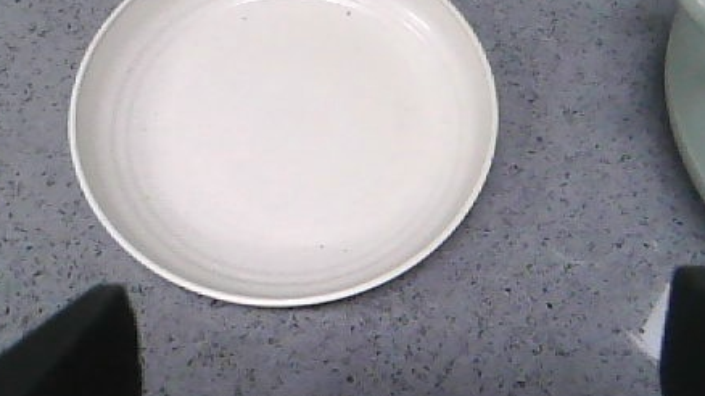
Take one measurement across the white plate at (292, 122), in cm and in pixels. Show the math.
Physical size ≈ 19.3 cm
Opposite edges: (70, 122), (496, 122)
Size in pixels = 496 − 70 = 426 px
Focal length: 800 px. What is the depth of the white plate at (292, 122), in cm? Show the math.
Distance from the camera = focal length × physical size ÷ size in pixels = 800 × 19.3 ÷ 426 = 36.2 cm
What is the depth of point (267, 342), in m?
0.344
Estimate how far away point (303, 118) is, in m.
0.391
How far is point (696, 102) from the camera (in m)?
0.357
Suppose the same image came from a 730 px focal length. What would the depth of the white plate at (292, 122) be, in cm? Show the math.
Distance from the camera = focal length × physical size ÷ size in pixels = 730 × 19.3 ÷ 426 = 33.1 cm
